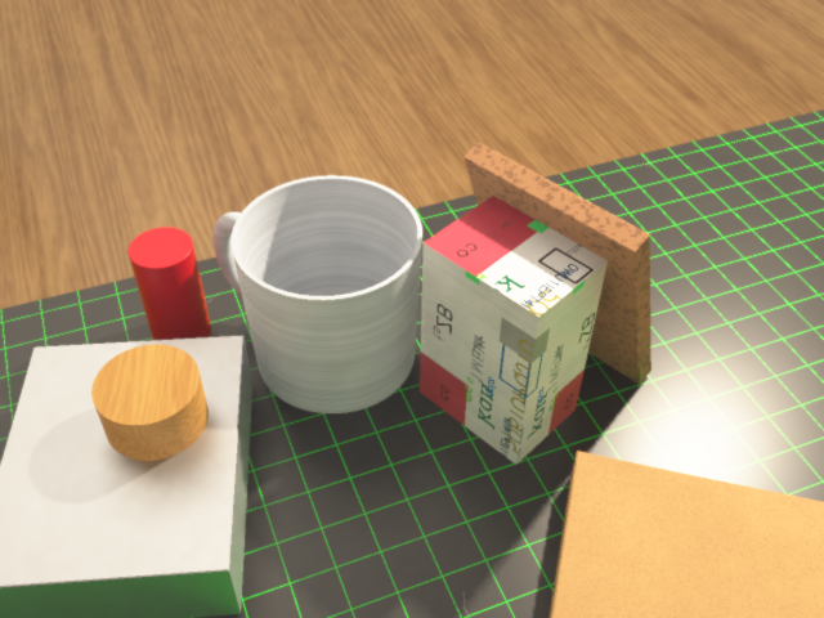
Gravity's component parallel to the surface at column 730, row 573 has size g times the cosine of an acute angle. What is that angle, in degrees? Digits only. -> 90
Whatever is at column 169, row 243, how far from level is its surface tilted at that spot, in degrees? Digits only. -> 0
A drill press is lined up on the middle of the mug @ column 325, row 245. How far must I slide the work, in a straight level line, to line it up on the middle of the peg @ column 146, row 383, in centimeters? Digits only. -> 11.2
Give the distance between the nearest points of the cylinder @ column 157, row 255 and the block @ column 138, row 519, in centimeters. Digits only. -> 2.5
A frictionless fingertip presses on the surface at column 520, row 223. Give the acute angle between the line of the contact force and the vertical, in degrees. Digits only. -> 0
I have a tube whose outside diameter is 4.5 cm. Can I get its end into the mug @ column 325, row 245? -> Yes.
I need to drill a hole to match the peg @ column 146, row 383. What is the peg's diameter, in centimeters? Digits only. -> 4.8
